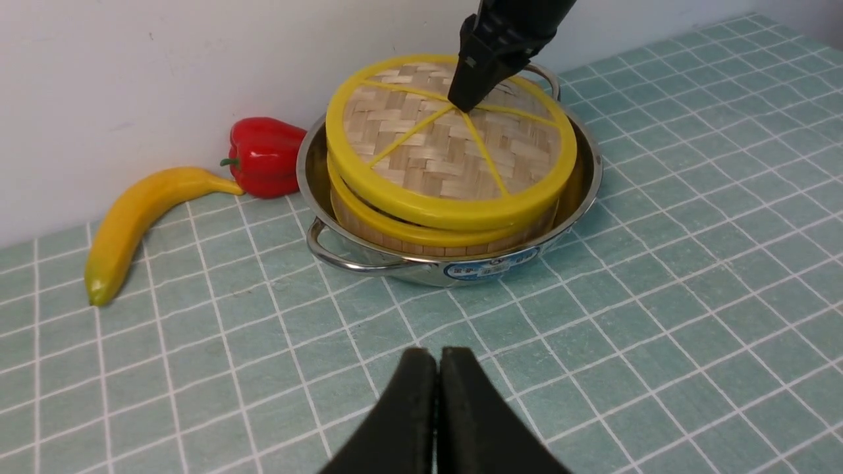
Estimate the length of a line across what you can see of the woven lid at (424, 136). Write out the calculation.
Real size ≈ 21.5 cm
Edge pixels: (328, 107), (565, 180)
Size in pixels = √((565 − 328)² + (180 − 107)²) = 248 px
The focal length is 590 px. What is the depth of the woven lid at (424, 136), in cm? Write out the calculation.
Distance from the camera = focal length × real size / size in pixels = 590 × 21.5 / 248 = 51.1 cm
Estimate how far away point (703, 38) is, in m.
0.850
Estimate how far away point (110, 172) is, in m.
0.571
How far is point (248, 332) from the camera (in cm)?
49.2
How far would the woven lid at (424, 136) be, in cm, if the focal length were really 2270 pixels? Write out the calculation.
Distance from the camera = focal length × real size / size in pixels = 2270 × 21.5 / 248 = 196.8 cm
